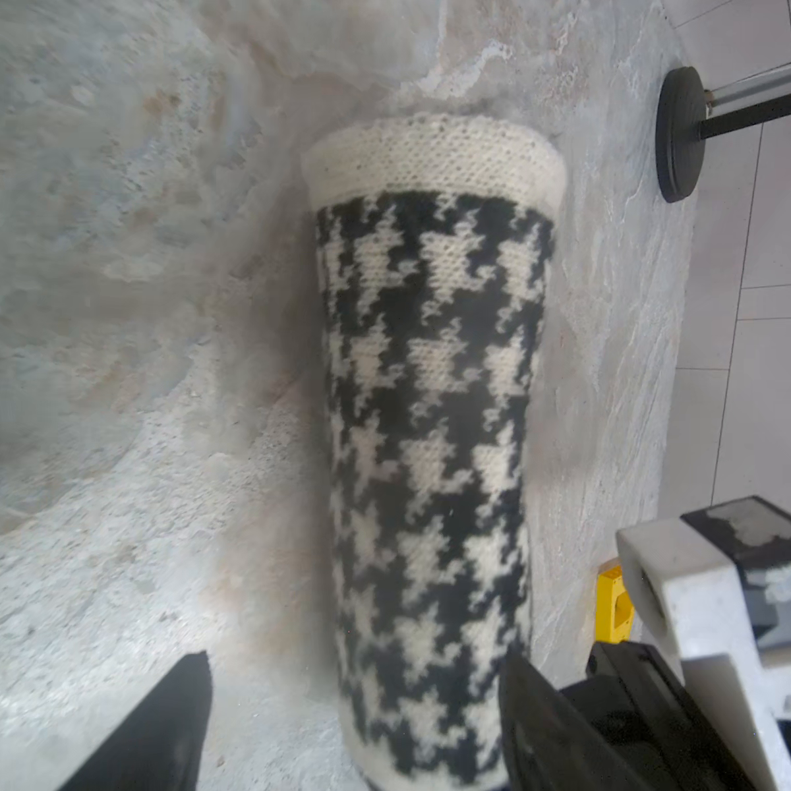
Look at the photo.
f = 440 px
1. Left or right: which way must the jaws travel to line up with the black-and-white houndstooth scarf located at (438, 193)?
right
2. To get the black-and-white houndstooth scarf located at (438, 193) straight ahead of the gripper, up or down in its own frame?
up
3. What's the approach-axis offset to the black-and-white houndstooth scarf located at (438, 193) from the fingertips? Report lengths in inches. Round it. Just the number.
3
